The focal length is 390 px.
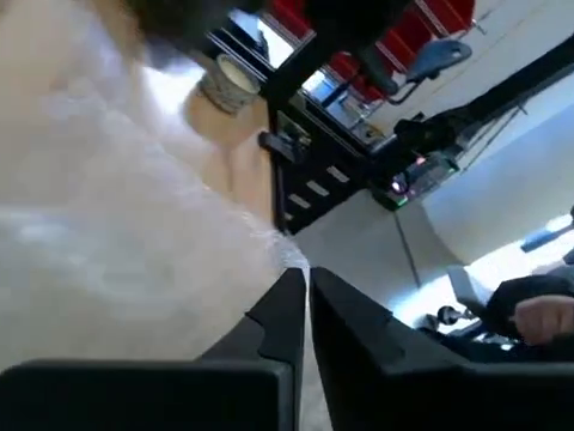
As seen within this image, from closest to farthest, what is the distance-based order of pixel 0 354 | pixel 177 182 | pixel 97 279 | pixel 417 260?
pixel 0 354 < pixel 97 279 < pixel 177 182 < pixel 417 260

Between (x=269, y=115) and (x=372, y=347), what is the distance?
50.1 cm

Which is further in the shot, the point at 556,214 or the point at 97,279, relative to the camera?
the point at 556,214

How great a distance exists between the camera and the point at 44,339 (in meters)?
0.200

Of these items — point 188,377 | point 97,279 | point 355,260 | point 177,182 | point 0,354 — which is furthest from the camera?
point 355,260

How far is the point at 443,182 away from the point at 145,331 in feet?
10.213

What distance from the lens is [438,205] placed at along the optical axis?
121.94 inches

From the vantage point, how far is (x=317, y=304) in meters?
0.088

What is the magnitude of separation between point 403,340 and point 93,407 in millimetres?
48

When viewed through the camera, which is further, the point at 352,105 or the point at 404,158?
the point at 352,105

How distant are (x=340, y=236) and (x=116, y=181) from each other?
1792 millimetres

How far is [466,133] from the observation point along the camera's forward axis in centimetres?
60.1

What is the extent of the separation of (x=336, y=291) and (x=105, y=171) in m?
0.252

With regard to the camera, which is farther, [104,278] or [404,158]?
[404,158]

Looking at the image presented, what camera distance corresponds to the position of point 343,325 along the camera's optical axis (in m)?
0.071

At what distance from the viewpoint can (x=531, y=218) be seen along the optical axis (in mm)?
2799

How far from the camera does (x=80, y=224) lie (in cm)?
25.0

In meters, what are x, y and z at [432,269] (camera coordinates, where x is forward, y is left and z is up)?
(2.706, -0.989, -0.373)

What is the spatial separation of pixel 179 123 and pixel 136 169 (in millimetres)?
93

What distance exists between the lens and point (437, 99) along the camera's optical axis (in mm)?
2827

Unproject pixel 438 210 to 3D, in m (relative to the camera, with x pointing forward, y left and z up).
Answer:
(3.099, -1.175, 0.041)

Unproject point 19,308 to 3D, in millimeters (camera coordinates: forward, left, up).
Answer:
(200, 146, -51)

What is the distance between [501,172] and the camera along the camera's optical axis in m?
2.881
